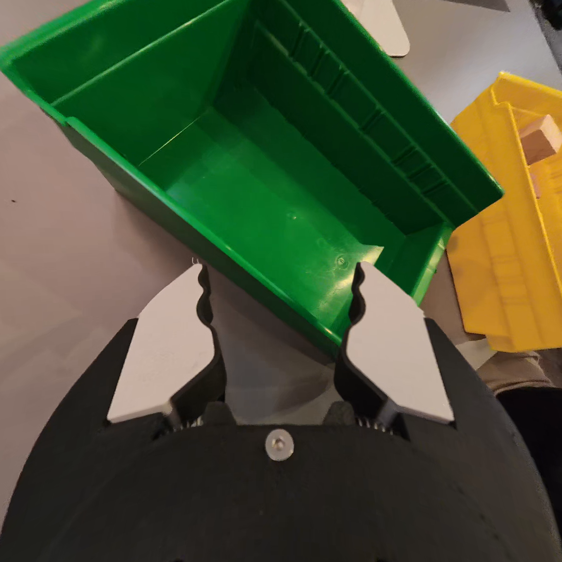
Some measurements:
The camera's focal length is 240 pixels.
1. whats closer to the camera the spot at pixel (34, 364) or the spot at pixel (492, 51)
spot at pixel (34, 364)
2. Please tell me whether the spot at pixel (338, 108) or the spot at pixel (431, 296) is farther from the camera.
spot at pixel (431, 296)
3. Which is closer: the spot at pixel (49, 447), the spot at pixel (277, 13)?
spot at pixel (49, 447)
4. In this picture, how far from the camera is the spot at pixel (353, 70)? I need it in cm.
19.4
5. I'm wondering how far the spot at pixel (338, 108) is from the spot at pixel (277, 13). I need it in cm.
8.5
